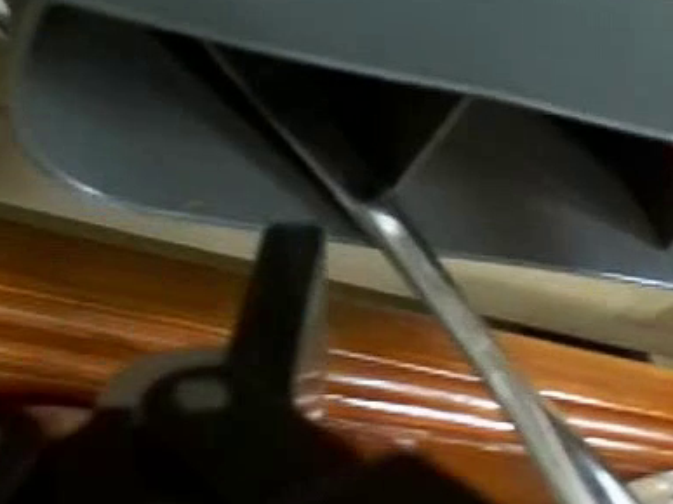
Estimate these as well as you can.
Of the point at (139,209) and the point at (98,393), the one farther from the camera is the point at (98,393).
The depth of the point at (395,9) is 0.29 m.
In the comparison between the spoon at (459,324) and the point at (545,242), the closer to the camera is the spoon at (459,324).
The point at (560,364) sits 0.45 m from the camera.
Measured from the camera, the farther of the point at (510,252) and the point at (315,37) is the point at (510,252).
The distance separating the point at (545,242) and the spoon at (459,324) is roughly 0.06 m.
